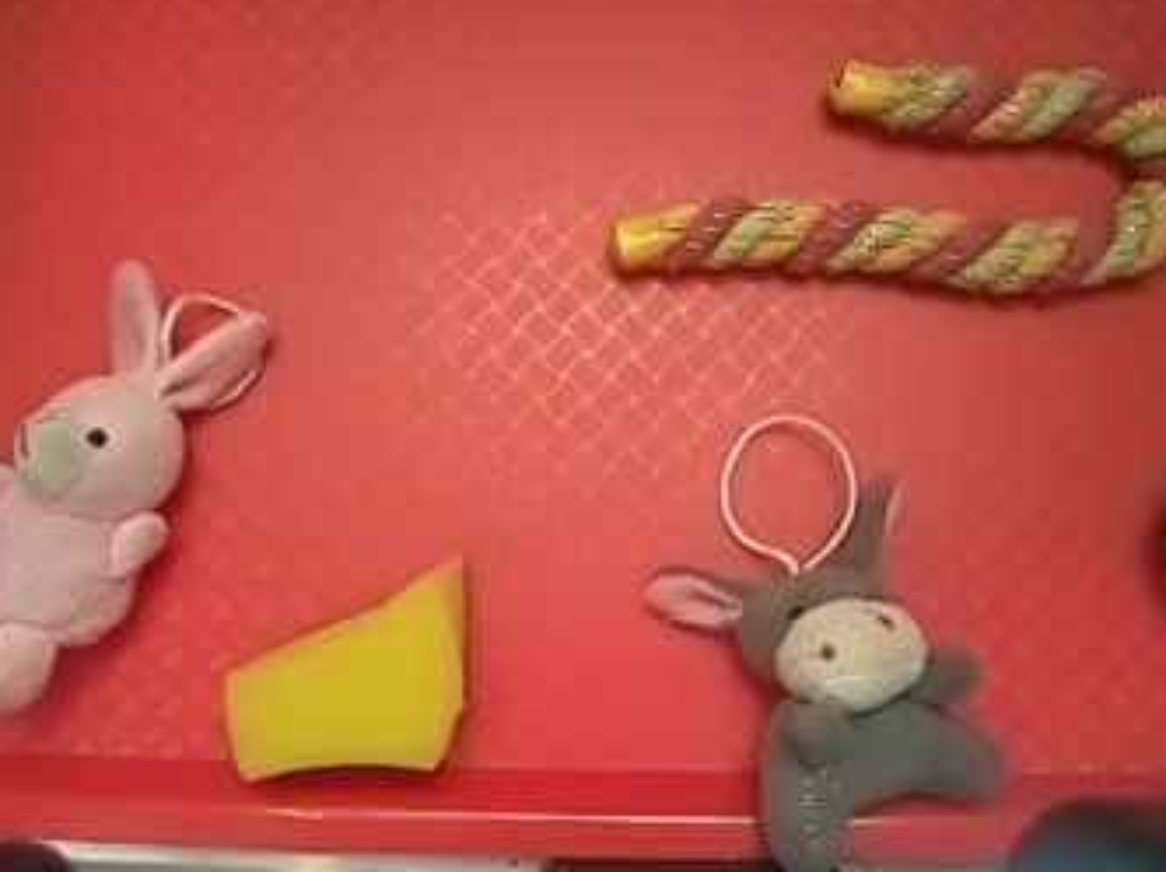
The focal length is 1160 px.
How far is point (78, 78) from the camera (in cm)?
29.4
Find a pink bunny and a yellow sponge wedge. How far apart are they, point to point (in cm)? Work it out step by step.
Pink bunny: at (82, 485), depth ≈ 26.2 cm
Yellow sponge wedge: at (358, 684), depth ≈ 26.2 cm
Gap in the image plane ≈ 7.8 cm
Depth gap = 26.2 - 26.2 = 0.0 cm
Straight-line distance = √(gap in the image plane² + depth gap²) = √(7.8² + 0.0²) = 7.8 cm
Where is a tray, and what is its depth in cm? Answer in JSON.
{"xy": [505, 29], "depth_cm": 29.4}
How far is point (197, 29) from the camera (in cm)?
29.5
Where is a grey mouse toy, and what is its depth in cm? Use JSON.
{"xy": [856, 677], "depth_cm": 24.3}
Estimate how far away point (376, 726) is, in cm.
26.2
